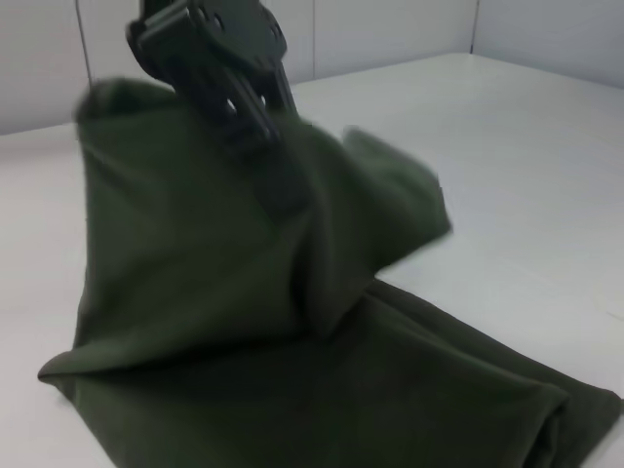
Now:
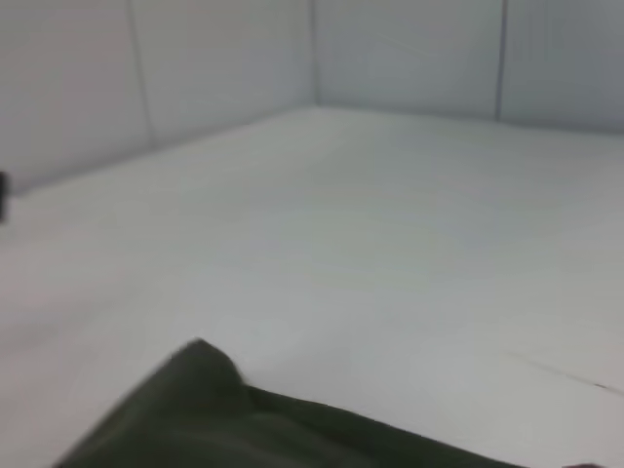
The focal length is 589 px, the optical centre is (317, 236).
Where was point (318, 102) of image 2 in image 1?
[467, 45]
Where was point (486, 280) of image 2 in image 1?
[568, 225]
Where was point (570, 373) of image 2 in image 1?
[608, 303]
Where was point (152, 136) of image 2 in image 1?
[309, 61]
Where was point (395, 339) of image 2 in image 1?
[472, 255]
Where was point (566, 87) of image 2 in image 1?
out of view
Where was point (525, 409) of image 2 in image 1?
[557, 319]
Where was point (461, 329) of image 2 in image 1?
[530, 257]
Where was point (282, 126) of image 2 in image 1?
[427, 64]
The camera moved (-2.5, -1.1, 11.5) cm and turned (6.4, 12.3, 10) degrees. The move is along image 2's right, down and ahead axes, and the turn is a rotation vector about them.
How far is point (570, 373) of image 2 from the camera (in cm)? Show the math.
Same point in image 1: (608, 303)
Lens distortion: small
Corrected for the turn = (608, 303) rotated by (-6.4, -12.3, -10) degrees = (479, 325)
Shift in x = 479 − 570 = -91 px
Pixels from centre = 479 − 317 = 162 px
Depth = (focal length × move right − pixels from centre × move ahead) ÷ shift = (589 × (-2.5) − 162 × 11.5) ÷ (-91) = (-1472.5 − 1863) ÷ (-91) = -3335.5 ÷ (-91) = 36.7 cm
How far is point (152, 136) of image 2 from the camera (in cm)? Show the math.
Same point in image 1: (309, 61)
Lens distortion: small
Corrected for the turn = (309, 61) rotated by (-6.4, -12.3, -10) degrees = (157, 141)
Shift in x = 157 − 152 = 5 px, too small to triangulate
Estimated depth ≈ 90.3 cm
